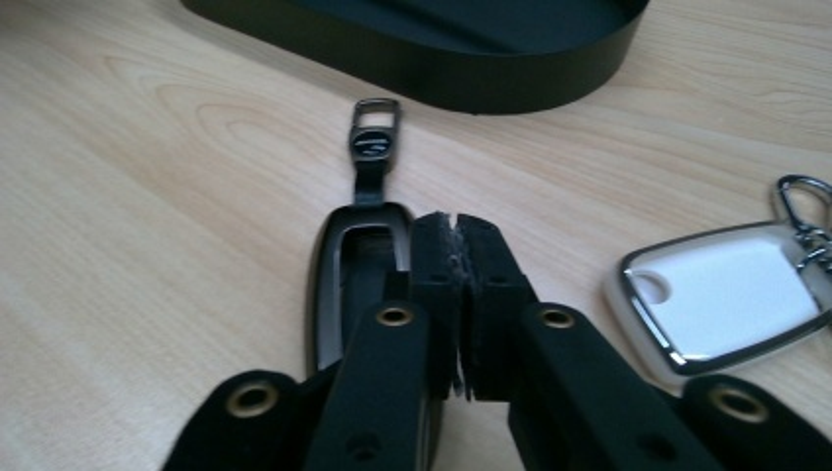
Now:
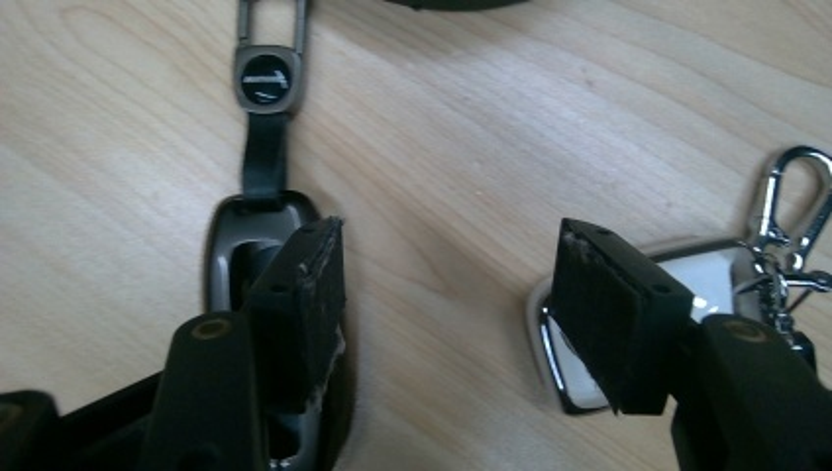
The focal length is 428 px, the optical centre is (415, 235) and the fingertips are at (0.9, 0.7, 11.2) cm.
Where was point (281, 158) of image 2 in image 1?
[382, 190]
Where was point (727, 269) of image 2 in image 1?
[778, 250]
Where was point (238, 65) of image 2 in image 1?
[352, 136]
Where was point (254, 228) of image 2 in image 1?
[361, 220]
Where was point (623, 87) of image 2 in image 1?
[634, 150]
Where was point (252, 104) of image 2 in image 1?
[361, 156]
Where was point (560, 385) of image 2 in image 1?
[666, 345]
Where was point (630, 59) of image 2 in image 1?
[634, 135]
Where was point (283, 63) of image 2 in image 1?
[384, 135]
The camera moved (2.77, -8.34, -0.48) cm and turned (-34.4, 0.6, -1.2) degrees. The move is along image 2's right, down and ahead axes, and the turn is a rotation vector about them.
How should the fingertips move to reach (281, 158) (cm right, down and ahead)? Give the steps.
Same point in image 1: (382, 190)
Lens distortion: small
With the camera's turn undone = (382, 190) rotated by (34.4, -0.6, 1.2) degrees = (371, -131)
Parallax in y = -131 − 158 = -289 px
Pixels from centre = -131 − 235 = -366 px
Depth = (focal length × move down − pixels from centre × move ahead) / parallax = (428 × (-8.34) − (-366) × (-0.48)) / (-289) = (-3569.52 − 175.68) / (-289) = -3745.2 / (-289) = 13.0 cm
Right of the camera = (x − centre x) × depth / focal length = (281 − 415) × 13.0 / 428 = -4.1 cm
Down from the camera = (y − centre y) × depth / focal length = (158 − 235) × 13.0 / 428 = -2.3 cm
From the fingertips = (right, down, depth) − fingertips = (-4.1, -2.3, 13.0) − (0.9, 0.7, 11.2) = (-5.0, -3.0, 1.8) cm
If I closed now, would that point be between the fingertips? no
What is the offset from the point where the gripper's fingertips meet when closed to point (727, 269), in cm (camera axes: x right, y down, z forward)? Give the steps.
Same point in image 1: (778, 250)
Lens distortion: small
With the camera's turn undone = (778, 250) rotated by (34.4, -0.6, 1.2) degrees = (836, -25)
Parallax in y = -25 − 269 = -294 px
Pixels from centre = -25 − 235 = -260 px
Depth = (focal length × move down − pixels from centre × move ahead) / parallax = (428 × (-8.34) − (-260) × (-0.48)) / (-294) = (-3569.52 − 124.8) / (-294) = -3694.32 / (-294) = 12.6 cm
Right of the camera = (x − centre x) × depth / focal length = (727 − 415) × 12.6 / 428 = 9.2 cm
Down from the camera = (y − centre y) × depth / focal length = (269 − 235) × 12.6 / 428 = 1.0 cm
From the fingertips = (right, down, depth) − fingertips = (9.2, 1.0, 12.6) − (0.9, 0.7, 11.2) = (8.3, 0.3, 1.4) cm
If I closed now, would that point be between the fingertips? no
